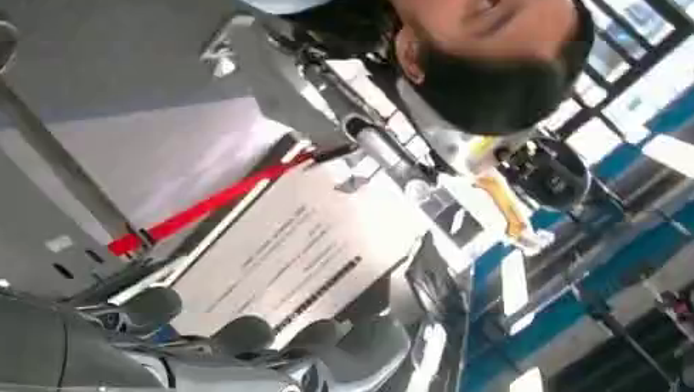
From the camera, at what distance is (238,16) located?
10.923 feet

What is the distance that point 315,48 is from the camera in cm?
213.0

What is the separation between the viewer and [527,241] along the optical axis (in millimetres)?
1963

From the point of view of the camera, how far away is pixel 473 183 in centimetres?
201.2

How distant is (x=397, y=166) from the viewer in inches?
84.00
